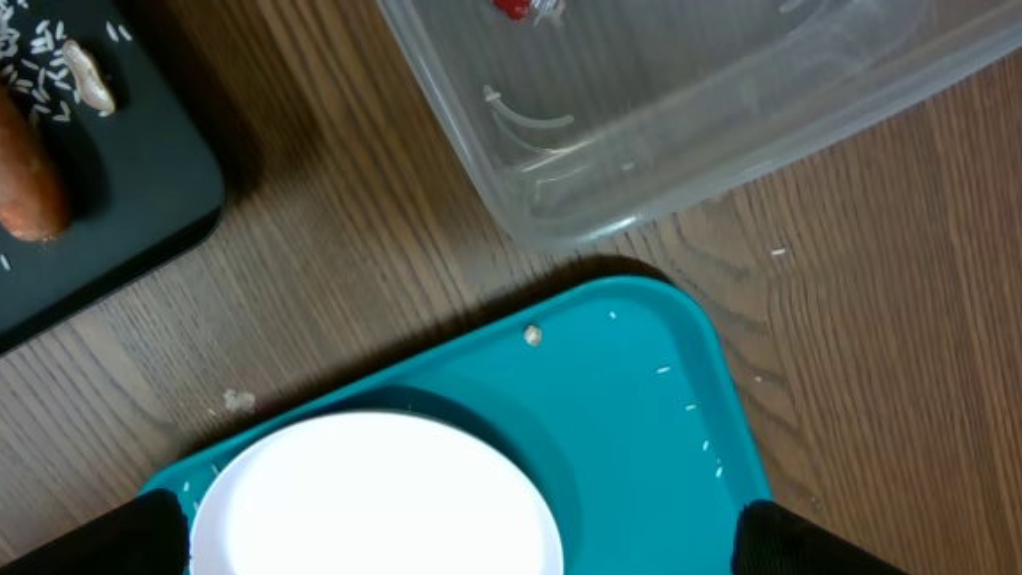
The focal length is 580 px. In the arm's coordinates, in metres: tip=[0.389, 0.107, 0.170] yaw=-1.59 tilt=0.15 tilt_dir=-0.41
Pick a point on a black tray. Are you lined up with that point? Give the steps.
Black tray: pixel (135, 160)
Spot straight below the gripper: (439, 272)
Offset right in the image ≈ -0.128 m
Offset up in the image ≈ 0.049 m
Image right, in the arm's axes = (cos(yaw), sin(yaw)) = (cos(-1.59), sin(-1.59)) = (-0.019, -1.000)
Image up, in the arm's axes = (-sin(yaw), cos(yaw)) = (1.000, -0.019)
Move = offset right * image right + offset up * image up = -0.128 * (-0.019, -1.000) + 0.049 * (1.000, -0.019) = (0.051, 0.127) m
Target = tip + move = (0.389, 0.107) + (0.051, 0.127) = (0.440, 0.234) m
Length of the move = sqrt(0.051^2 + 0.127^2) = 0.137 m
Lined up (within 0.02 m)? 0.137 >= 0.02, so no
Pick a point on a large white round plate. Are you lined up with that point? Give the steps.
Large white round plate: pixel (376, 531)
Spot straight below the gripper: (439, 272)
Offset right in the image ≈ -0.033 m
Offset up in the image ≈ -0.138 m
Image right, in the arm's axes = (cos(yaw), sin(yaw)) = (cos(-1.59), sin(-1.59)) = (-0.019, -1.000)
Image up, in the arm's axes = (-sin(yaw), cos(yaw)) = (1.000, -0.019)
Move = offset right * image right + offset up * image up = -0.033 * (-0.019, -1.000) + (-0.138) * (1.000, -0.019) = (-0.137, 0.036) m
Target = tip + move = (0.389, 0.107) + (-0.137, 0.036) = (0.252, 0.143) m
Length of the move = sqrt((-0.137)^2 + 0.036^2) = 0.142 m
Lined up (within 0.02 m)? 0.142 >= 0.02, so no
